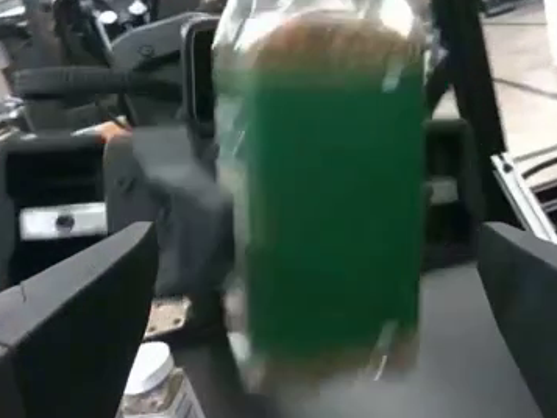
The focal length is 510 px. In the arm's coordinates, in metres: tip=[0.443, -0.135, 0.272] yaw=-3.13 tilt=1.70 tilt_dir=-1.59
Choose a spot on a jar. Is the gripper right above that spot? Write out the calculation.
Jar: pixel (320, 150)
Spot straight below the gripper: (321, 242)
Gap right in the image ≈ 0.005 m
Gap up in the image ≈ 0.004 m
Image right, in the arm's axes = (cos(yaw), sin(yaw)) = (cos(-3.13), sin(-3.13)) = (-1.000, -0.012)
Image up, in the arm's axes = (-sin(yaw), cos(yaw)) = (0.012, -1.000)
Move = gap right × image right + gap up × image up = 0.005 × (-1.000, -0.012) + 0.004 × (0.012, -1.000) = (-0.005, -0.004) m
Goal = tip + move = (0.443, -0.135) + (-0.005, -0.004) = (0.438, -0.139) m
Distance to move = √((-0.005)² + (-0.004)²) = 0.006 m
Lined up (within 0.02 m)? 0.006 < 0.02, so yes
